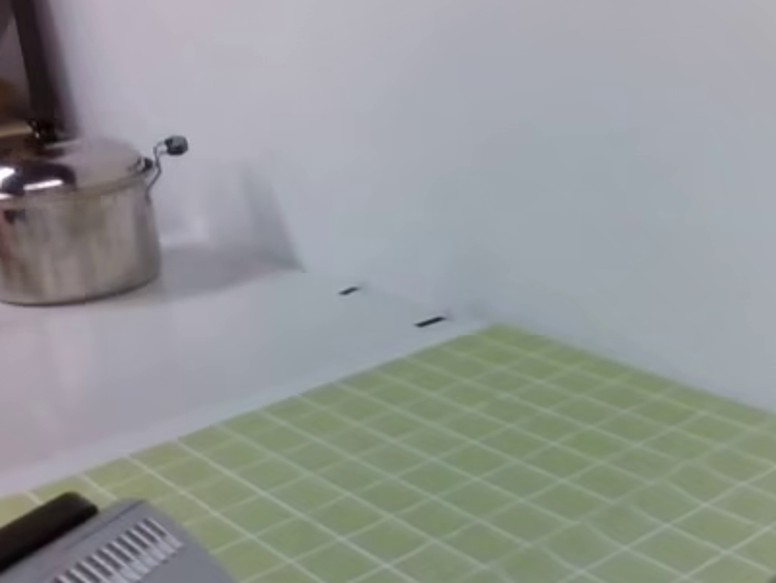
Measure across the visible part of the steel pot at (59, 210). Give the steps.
Actual size ≈ 17.5 cm
Edges: (64, 141), (66, 302)
Size in the image = sqrt((66 - 64)^2 + (302 - 141)^2) = 161 px
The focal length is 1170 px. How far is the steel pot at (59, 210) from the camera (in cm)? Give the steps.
Depth = focal length * actual size / size in the image = 1170 * 17.5 / 161 = 127.2 cm
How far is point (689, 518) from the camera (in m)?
0.767
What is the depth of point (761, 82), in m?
0.832
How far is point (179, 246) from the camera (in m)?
1.475
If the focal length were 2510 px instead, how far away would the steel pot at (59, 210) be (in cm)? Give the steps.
Depth = focal length * actual size / size in the image = 2510 * 17.5 / 161 = 272.8 cm
